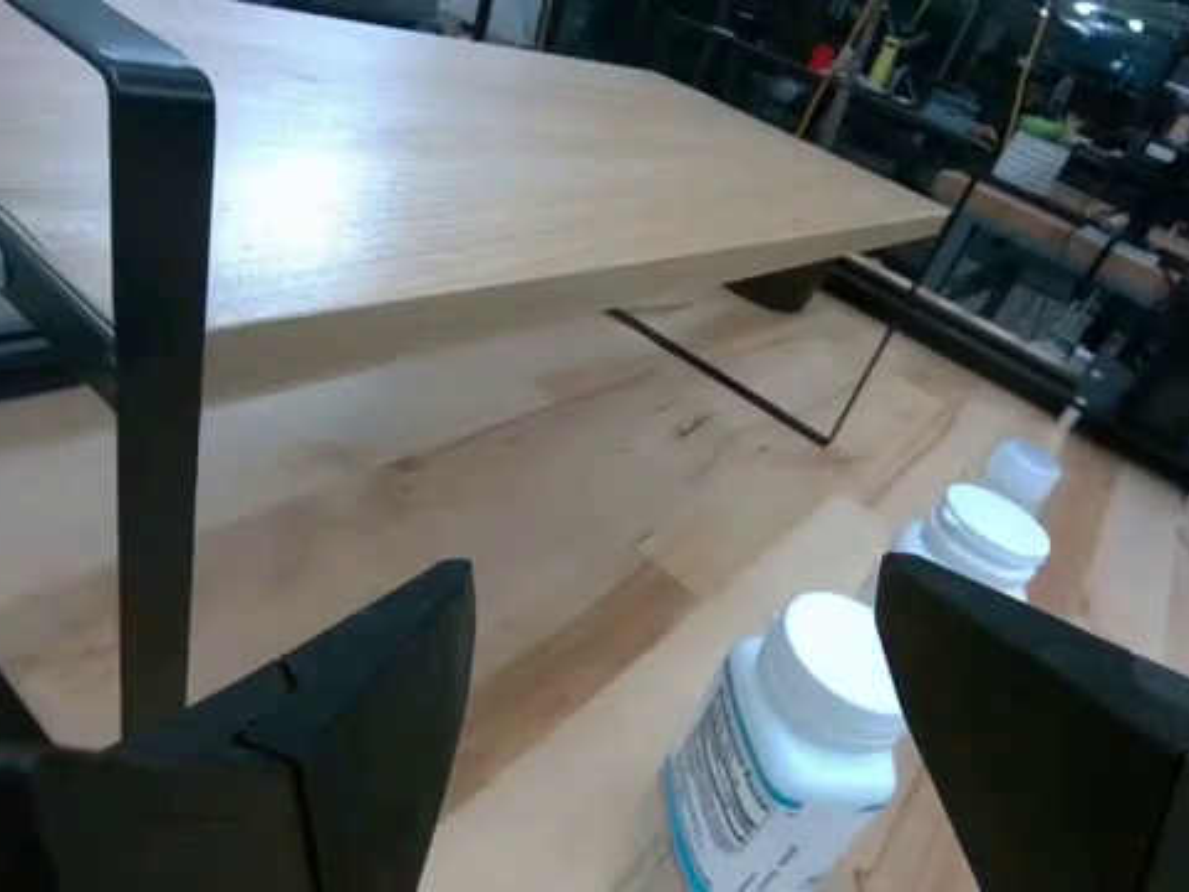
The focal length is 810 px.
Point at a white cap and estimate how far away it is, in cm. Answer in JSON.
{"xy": [823, 672], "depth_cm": 18.8}
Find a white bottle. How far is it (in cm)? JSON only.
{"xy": [779, 776], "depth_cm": 19.3}
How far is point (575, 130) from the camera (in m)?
0.278
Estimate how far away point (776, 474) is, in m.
0.434
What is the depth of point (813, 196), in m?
0.316
